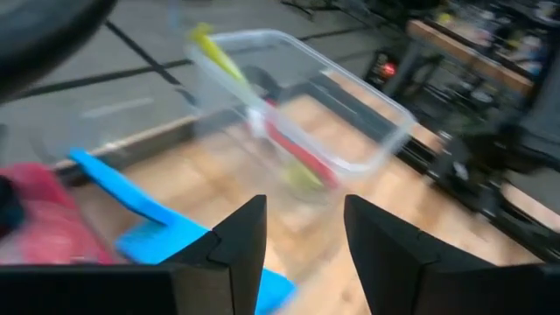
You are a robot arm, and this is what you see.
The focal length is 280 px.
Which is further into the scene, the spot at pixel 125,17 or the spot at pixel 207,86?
spot at pixel 125,17
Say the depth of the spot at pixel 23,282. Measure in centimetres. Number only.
3.5
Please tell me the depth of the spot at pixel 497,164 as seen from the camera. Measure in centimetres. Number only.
47.1
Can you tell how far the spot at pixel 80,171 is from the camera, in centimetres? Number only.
32.9
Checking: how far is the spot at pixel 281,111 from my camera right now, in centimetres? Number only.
55.6
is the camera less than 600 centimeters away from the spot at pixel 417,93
yes
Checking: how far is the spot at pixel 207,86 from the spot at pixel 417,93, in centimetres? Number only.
252.0
